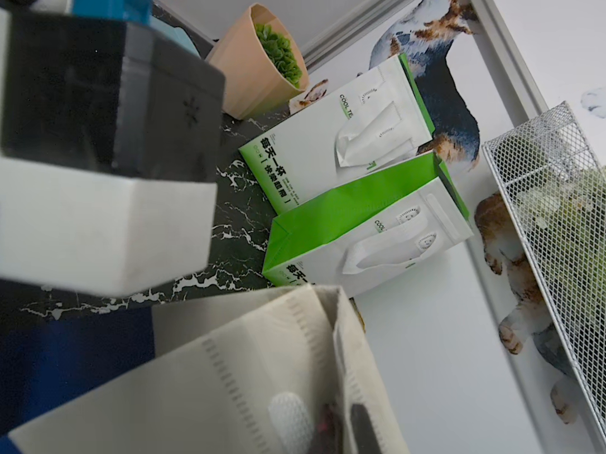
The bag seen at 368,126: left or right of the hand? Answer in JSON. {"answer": "right"}
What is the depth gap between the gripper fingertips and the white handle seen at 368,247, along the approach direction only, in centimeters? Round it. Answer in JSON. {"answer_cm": 33}
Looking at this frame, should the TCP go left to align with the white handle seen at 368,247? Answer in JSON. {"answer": false}
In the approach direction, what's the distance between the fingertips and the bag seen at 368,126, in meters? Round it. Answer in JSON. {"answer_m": 0.44}
